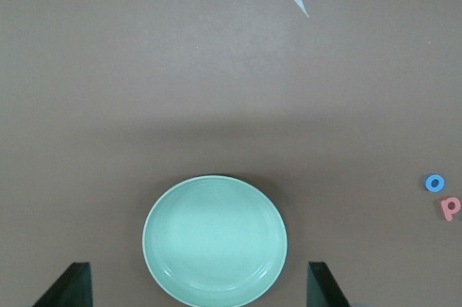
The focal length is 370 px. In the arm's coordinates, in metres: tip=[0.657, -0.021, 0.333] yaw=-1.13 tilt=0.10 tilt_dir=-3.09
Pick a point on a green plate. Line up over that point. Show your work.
Green plate: at (215, 241)
Going straight down, the gripper lands at: (225, 132)
Gap right in the image ≈ -0.017 m
Gap up in the image ≈ -0.156 m
Image right, in the arm's axes = (cos(yaw), sin(yaw)) = (cos(-1.13), sin(-1.13)) = (0.427, -0.904)
Image up, in the arm's axes = (-sin(yaw), cos(yaw)) = (0.904, 0.427)
Move = gap right · image right + gap up · image up = -0.017 · (0.427, -0.904) + (-0.156) · (0.904, 0.427) = (-0.148, -0.051) m
Target = tip + move = (0.657, -0.021) + (-0.148, -0.051) = (0.509, -0.072) m
Distance to move = √((-0.148)² + (-0.051)²) = 0.157 m
Lined up before the move (within 0.02 m)? 0.157 ≥ 0.02, so no
